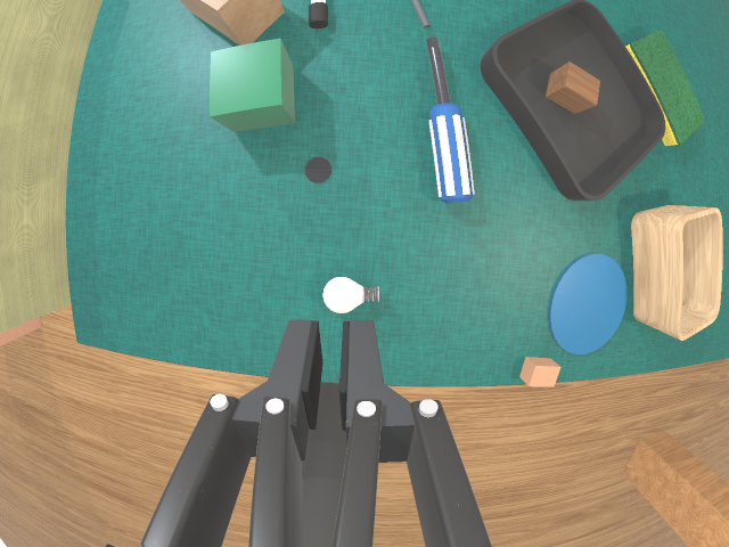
finger-to-bulb seen at (346,294) gap: 12.2 cm
the cube seen at (252,86) axial distance ahead of gripper: 13.7 cm
measured fingertip distance to the block seen at (540,372): 22.6 cm
the plug seen at (318,14) L/R of the fingertips: left
fingertip advance needed to reach the plug seen at (318,14): 19.8 cm
the coin seen at (318,170) L-R distance from jaws: 2.2 cm to the left
fingertip-to-screwdriver seen at (448,137) distance: 17.3 cm
